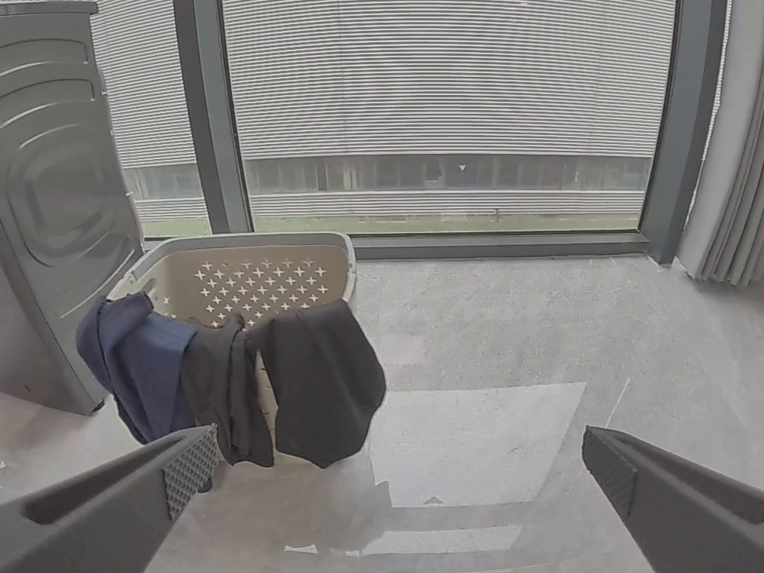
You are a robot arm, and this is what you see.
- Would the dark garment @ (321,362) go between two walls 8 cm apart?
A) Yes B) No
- B
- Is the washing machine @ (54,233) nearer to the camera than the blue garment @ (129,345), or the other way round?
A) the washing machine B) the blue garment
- B
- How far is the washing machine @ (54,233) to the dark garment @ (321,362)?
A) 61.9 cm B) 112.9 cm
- A
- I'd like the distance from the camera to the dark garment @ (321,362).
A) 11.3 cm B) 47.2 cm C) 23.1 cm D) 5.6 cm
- B
